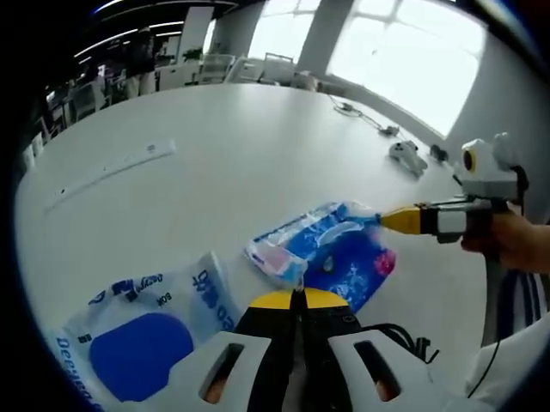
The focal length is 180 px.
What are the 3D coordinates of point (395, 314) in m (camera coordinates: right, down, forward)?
(0.107, 0.107, 0.145)

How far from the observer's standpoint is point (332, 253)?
0.144 meters

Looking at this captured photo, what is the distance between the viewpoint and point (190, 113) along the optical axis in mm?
341

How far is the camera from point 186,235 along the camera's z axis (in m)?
0.150

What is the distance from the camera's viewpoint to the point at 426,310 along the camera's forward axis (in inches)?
6.01

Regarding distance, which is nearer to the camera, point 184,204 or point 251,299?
point 251,299

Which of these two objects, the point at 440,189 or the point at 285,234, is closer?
the point at 285,234

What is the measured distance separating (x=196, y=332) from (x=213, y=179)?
0.567 feet

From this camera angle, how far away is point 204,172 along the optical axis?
21.5 cm

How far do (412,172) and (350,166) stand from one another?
263mm

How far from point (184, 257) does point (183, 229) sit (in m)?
0.030

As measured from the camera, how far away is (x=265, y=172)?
0.806 ft

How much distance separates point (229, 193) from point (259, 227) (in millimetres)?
57

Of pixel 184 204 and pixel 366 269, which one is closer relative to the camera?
pixel 366 269

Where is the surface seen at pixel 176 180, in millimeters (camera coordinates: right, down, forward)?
(-145, -39, 191)

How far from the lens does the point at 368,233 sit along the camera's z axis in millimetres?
166

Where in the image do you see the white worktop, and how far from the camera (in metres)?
(223, 163), 0.236 metres

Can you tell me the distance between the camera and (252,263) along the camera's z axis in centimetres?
15.1
